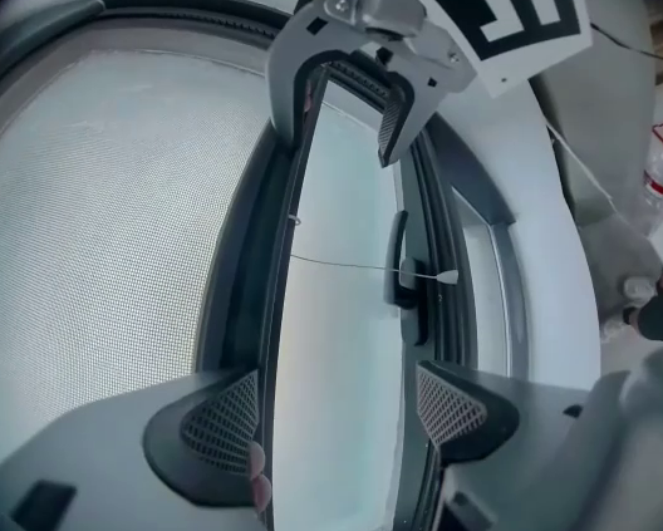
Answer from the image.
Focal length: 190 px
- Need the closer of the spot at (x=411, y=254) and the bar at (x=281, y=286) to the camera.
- The bar at (x=281, y=286).
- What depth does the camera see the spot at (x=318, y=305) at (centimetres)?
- Around 20.6cm.
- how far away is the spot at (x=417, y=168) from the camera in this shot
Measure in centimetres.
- Around 30.8cm.
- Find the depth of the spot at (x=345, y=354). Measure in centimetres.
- Around 20.5cm.
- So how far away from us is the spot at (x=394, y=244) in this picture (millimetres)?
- Around 230mm.
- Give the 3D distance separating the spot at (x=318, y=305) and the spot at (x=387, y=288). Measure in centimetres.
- Around 8.5cm.
